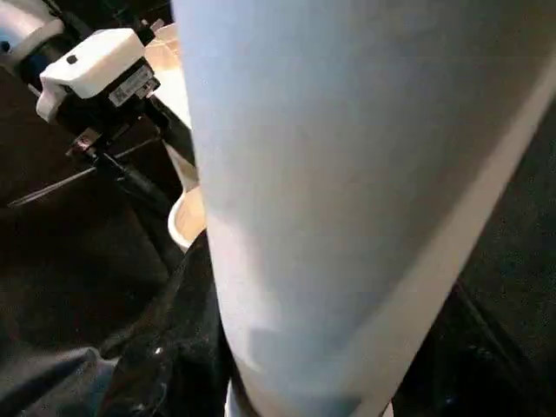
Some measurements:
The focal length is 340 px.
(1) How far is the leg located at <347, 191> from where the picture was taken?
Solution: It's about 4.5 centimetres away.
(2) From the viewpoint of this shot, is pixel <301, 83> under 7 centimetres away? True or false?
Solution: true
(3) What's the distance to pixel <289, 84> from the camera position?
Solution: Close to 4.0 centimetres.
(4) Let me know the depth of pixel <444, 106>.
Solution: It's about 3.8 centimetres away.
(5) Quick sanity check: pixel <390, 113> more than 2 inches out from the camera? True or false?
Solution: false
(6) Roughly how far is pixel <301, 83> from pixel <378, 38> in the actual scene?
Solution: They're about 0.9 centimetres apart.
